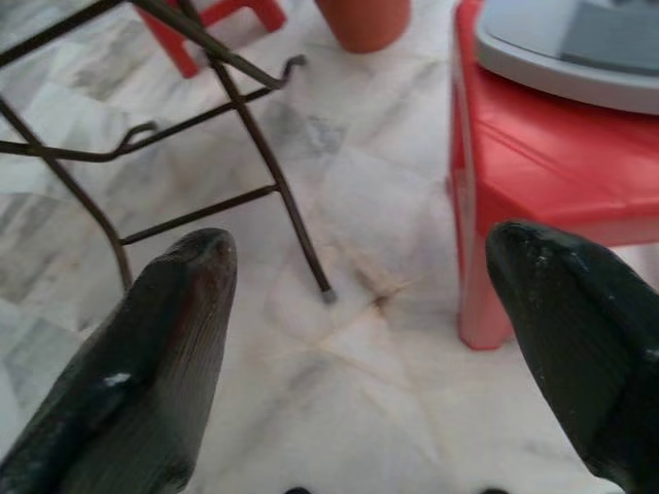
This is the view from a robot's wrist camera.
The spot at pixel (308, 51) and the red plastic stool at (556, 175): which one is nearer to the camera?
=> The red plastic stool at (556, 175)
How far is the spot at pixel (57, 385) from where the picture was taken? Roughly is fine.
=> Around 0.06 m
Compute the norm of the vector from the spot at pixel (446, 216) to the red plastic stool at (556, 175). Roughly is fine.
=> Around 0.50 m
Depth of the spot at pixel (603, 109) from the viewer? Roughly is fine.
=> Around 0.28 m
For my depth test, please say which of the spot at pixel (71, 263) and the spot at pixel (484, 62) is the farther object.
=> The spot at pixel (71, 263)
